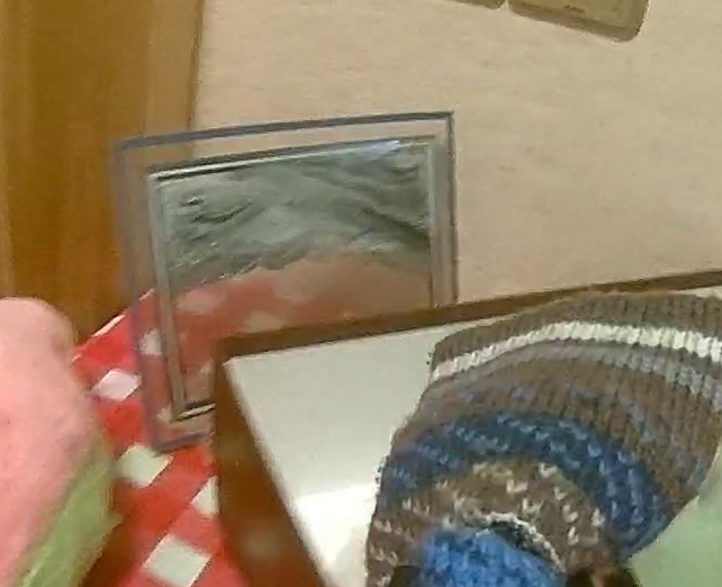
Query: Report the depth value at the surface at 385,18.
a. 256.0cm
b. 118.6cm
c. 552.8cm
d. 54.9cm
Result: d.
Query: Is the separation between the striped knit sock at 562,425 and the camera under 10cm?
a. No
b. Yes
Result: a.
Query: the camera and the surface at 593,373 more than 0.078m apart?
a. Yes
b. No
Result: a.
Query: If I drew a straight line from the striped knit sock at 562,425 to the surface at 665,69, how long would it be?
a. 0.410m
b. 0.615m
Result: a.
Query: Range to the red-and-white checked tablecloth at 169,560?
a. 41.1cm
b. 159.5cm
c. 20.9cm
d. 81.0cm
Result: a.
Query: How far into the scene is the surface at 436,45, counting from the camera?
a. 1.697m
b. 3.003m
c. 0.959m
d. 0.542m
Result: d.
